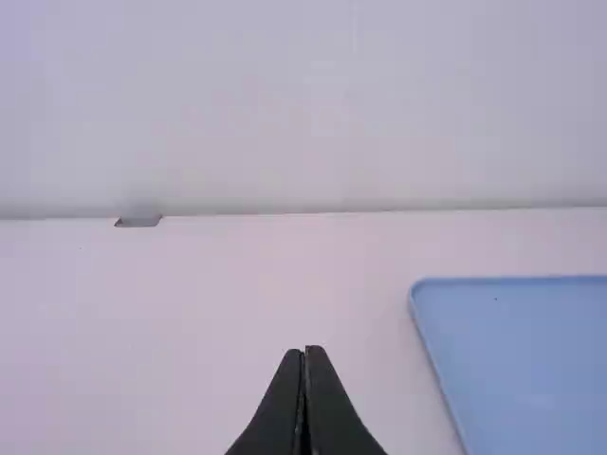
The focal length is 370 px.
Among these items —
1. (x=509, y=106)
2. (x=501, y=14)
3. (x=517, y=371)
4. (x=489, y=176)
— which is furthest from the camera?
(x=489, y=176)

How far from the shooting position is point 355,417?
0.193 ft

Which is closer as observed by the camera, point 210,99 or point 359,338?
point 359,338

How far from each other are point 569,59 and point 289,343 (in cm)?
51.7

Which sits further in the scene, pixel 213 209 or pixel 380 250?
pixel 213 209

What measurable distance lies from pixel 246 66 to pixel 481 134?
34.9cm

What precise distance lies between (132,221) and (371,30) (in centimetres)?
43.1

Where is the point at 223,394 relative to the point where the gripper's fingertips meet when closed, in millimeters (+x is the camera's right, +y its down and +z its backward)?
(-68, 101, -213)

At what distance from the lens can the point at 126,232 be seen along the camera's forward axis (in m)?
0.533

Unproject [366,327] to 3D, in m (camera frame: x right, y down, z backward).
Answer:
(0.062, 0.096, -0.372)

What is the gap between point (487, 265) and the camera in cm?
46.0

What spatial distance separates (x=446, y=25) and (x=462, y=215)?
26.7 cm

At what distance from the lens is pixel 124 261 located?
1.549 feet

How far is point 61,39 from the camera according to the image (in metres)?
0.475

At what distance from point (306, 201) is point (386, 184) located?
128mm

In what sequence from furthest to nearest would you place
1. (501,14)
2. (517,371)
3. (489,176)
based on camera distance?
(489,176)
(501,14)
(517,371)

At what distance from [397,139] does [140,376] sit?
1.457ft

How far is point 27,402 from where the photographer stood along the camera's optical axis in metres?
0.302

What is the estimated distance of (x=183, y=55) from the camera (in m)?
0.486

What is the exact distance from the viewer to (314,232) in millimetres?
531

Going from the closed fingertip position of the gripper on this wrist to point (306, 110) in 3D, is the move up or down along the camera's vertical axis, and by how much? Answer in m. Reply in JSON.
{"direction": "up", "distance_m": 0.206}

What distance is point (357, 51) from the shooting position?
485 millimetres

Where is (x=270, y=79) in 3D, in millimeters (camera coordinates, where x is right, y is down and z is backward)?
(-46, -207, -502)

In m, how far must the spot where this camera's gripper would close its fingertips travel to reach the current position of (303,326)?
0.285

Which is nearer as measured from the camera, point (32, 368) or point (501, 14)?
point (32, 368)

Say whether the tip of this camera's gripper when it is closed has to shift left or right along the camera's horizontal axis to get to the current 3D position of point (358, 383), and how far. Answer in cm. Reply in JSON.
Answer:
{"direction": "right", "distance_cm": 4.6}

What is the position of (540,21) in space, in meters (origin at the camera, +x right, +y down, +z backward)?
(0.299, -0.268, -0.468)
